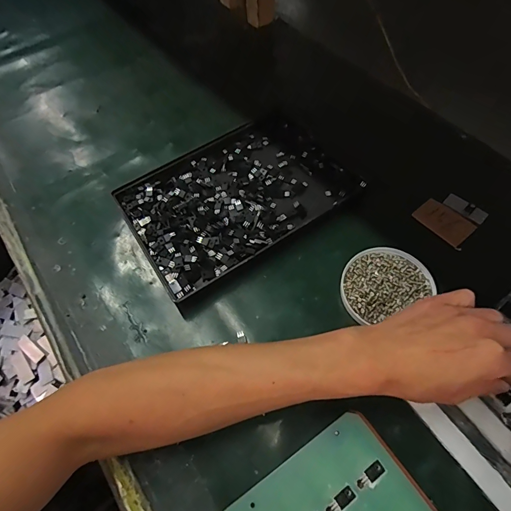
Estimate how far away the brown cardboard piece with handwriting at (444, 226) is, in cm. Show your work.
Opposite edges: (421, 205), (467, 238)
Actual size ≈ 7.1 cm
Size in the image = √((467 − 421)² + (238 − 205)²) = 57 px
Focal length ≈ 350 px
Distance from the camera = focal length × actual size ÷ size in the image = 350 × 7.1 ÷ 57 = 43.6 cm
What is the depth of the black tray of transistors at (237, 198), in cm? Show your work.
Opposite edges: (141, 250), (318, 144)
Actual size ≈ 27.3 cm
Size in the image = √((318 − 141)² + (250 − 144)²) = 206 px
Distance from the camera = focal length × actual size ÷ size in the image = 350 × 27.3 ÷ 206 = 46.4 cm
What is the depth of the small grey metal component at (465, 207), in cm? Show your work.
Opposite edges: (446, 197), (485, 220)
Actual size ≈ 5.7 cm
Size in the image = √((485 − 446)² + (220 − 197)²) = 45 px
Distance from the camera = focal length × actual size ÷ size in the image = 350 × 5.7 ÷ 45 = 44.3 cm
